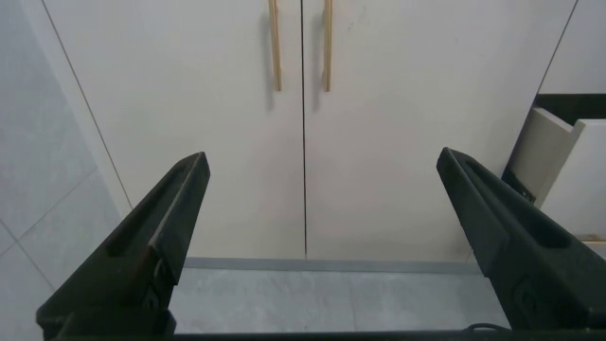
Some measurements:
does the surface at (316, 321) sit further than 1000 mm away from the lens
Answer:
No.
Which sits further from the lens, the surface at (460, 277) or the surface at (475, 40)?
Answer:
surface at (460, 277)
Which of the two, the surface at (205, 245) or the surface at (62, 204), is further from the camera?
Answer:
surface at (205, 245)
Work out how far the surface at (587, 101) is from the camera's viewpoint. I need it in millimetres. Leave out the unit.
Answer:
513
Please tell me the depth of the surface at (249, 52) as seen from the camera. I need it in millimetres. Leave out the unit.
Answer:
487
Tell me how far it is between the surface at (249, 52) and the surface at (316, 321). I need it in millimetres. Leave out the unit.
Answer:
615
